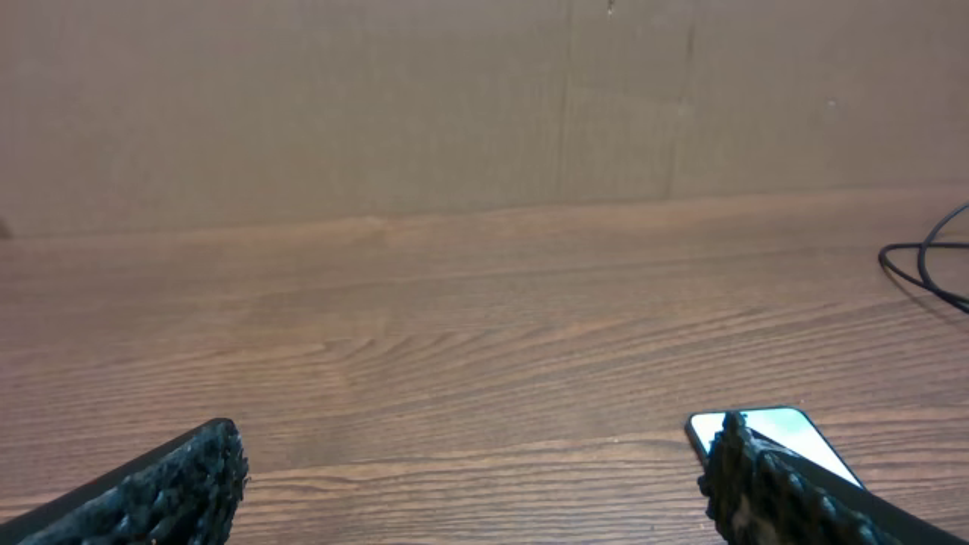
Horizontal alignment with the phone requires moving which way, left or right?
Right.
How far does the camera sit from the phone? Roughly is fine.
Around 298 millimetres.
